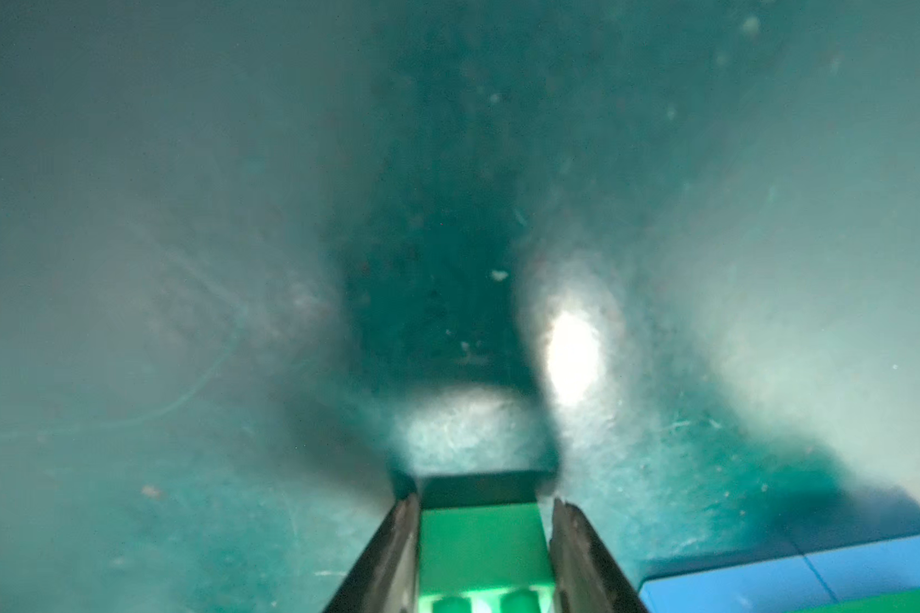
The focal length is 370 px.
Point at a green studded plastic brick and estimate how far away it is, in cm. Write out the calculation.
Pixel: (488, 584)
Endpoints: (419, 579), (553, 579)
Size in the image = 553 - 419 = 134 px
Physical size ~ 2.9 cm
Distance from the camera = focal length * physical size / size in the image = 370 * 2.9 / 134 = 8.0 cm
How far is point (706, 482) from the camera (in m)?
0.10
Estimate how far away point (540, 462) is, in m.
0.09
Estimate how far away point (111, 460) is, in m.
0.07
